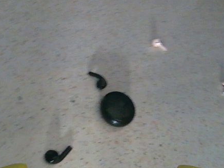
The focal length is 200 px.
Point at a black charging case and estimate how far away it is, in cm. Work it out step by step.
Pixel: (117, 108)
Opposite edges: (105, 95), (129, 122)
Size in pixels = sqrt((129 - 105)^2 + (122 - 95)^2) = 36 px
Actual size: about 4.7 cm
Distance = focal length * actual size / size in pixels = 200 * 4.7 / 36 = 26.1 cm
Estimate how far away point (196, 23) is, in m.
0.460
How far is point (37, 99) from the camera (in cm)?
24.5
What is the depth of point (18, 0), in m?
0.303
